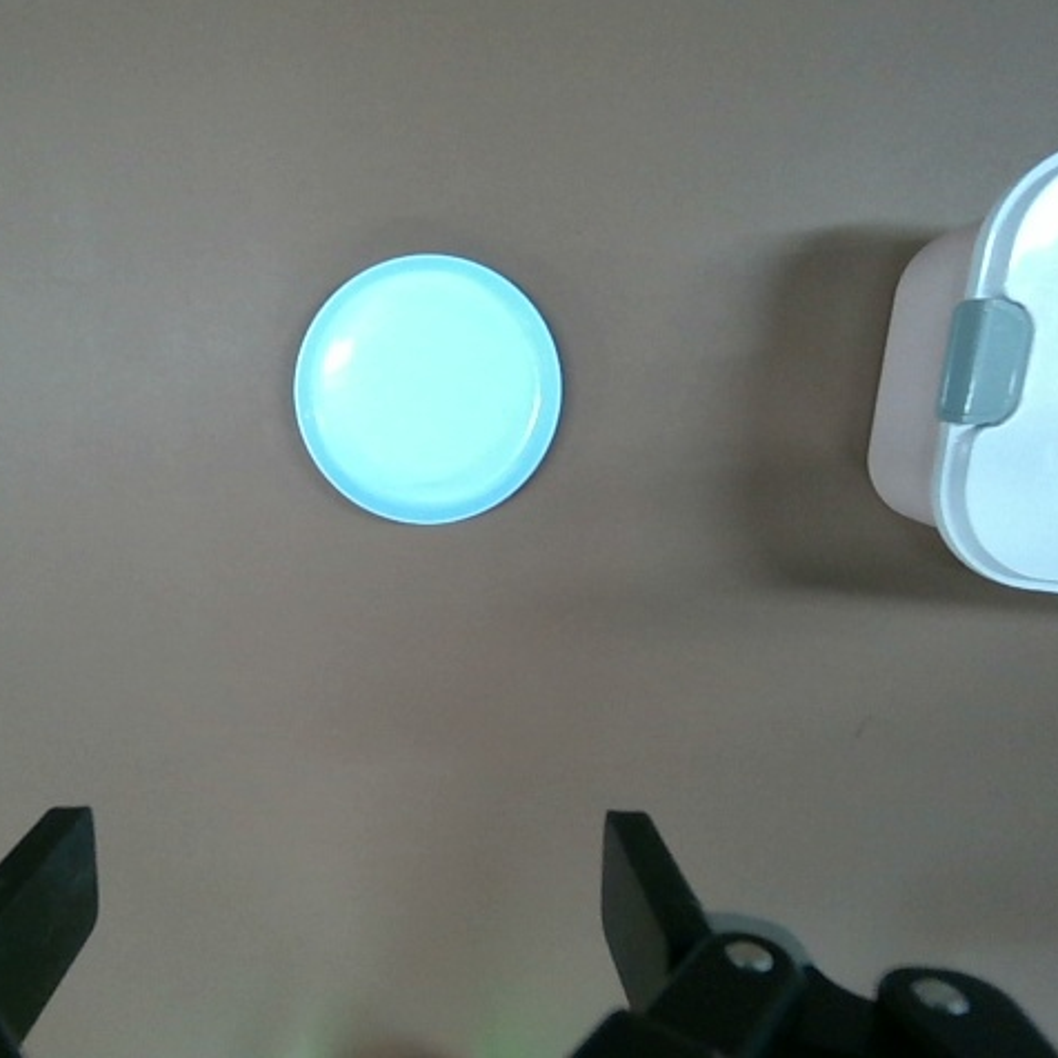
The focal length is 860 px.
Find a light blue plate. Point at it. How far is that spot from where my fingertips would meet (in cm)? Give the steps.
Where the fingertips would meet: at (348, 859), depth ~ 16.4 cm
Light blue plate: at (427, 363), depth ~ 60.9 cm
Ahead = object depth - fingertip depth = 60.9 - 16.4 = 44.5 cm
Right of the fingertips ~ 2.8 cm
Down from the fingertips ~ -18.3 cm
Distance = sqrt(ahead**2 + right**2 + down**2) = sqrt(44.5**2 + 2.8**2 + (-18.3)**2) = 48.2 cm
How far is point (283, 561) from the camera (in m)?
0.64
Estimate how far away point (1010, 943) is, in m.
0.67
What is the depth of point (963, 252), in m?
0.49
